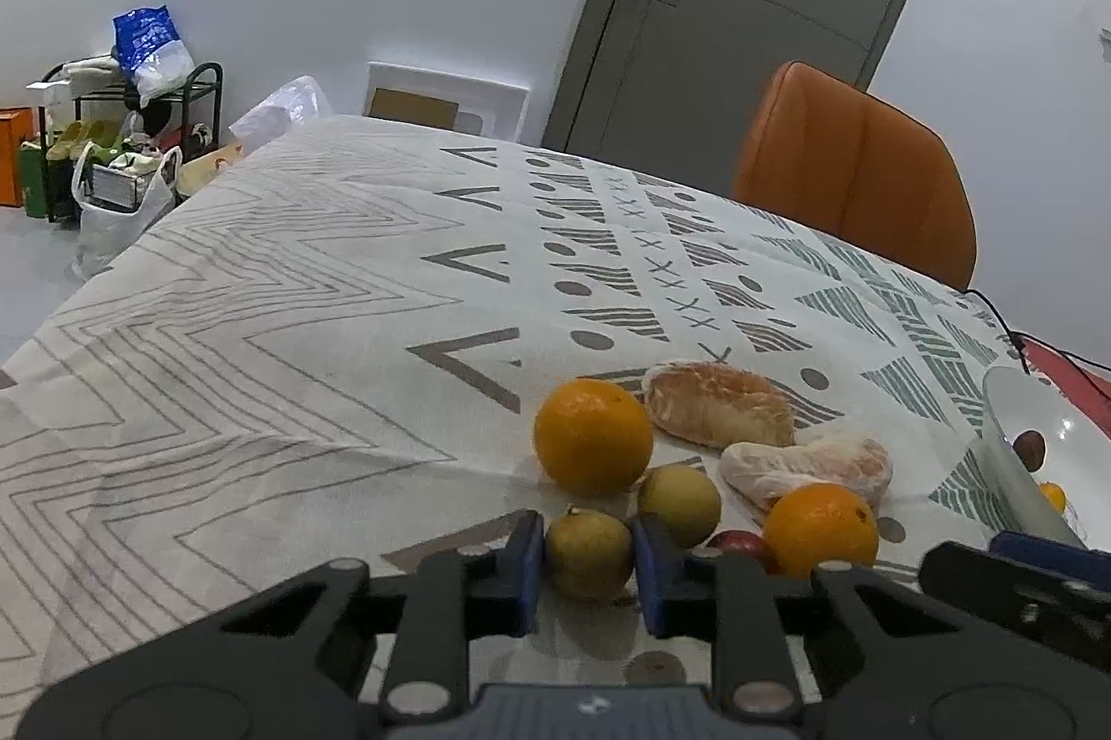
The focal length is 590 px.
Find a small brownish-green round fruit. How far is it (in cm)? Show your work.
Location: (678, 495)
Edges: (647, 473), (714, 528)
Span in the image = sqrt((714 - 647)^2 + (528 - 473)^2) = 87 px
Physical span: about 2.7 cm
Depth = focal length * physical span / span in the image = 590 * 2.7 / 87 = 18.3 cm
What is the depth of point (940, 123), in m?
1.203
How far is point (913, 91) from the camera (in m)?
1.302
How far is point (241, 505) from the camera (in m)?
0.142
